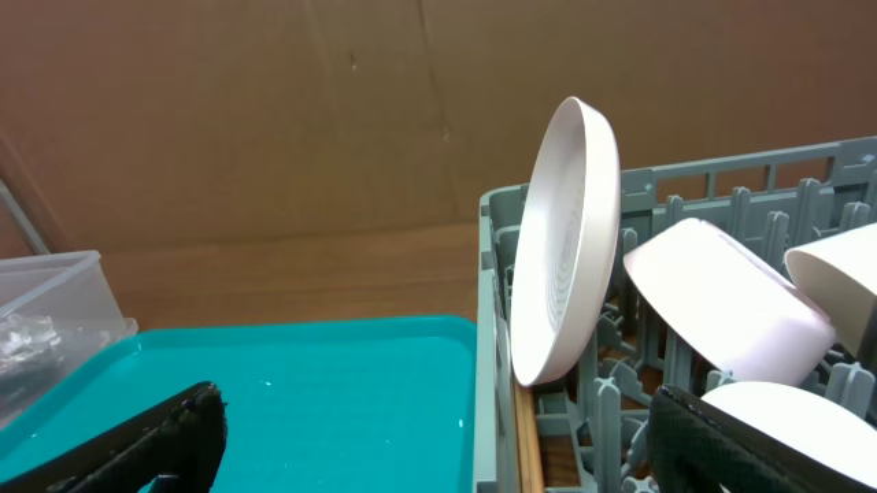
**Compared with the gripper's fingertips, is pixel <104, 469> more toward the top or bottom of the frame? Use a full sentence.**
Pixel <104, 469> is closer to the bottom edge than the gripper's fingertips.

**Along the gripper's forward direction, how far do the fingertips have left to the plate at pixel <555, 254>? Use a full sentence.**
In the gripper's forward direction, the gap from the tips to the plate at pixel <555, 254> measures 23.1 cm.

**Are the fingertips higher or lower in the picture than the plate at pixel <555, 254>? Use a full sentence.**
The fingertips are lower in the picture.

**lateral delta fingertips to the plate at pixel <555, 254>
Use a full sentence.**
Lining my fingers up with the plate at pixel <555, 254> takes a sideways move of 9.0 cm right.

